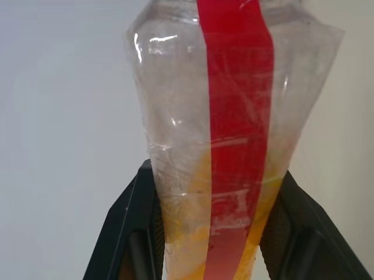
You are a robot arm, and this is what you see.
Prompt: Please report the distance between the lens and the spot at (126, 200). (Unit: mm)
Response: I'd say 66mm.

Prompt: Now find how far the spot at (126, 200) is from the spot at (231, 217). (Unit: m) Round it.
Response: 0.03m or so.

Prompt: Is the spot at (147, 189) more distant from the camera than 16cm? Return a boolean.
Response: False

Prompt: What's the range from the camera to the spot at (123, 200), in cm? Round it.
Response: Somewhere near 7cm.

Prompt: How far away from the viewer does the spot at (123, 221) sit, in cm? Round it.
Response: Roughly 6cm from the viewpoint.

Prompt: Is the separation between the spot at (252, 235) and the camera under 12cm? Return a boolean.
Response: True

